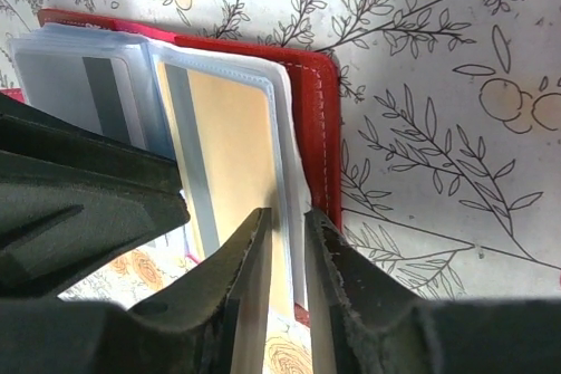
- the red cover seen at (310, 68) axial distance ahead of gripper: 0.8 inches
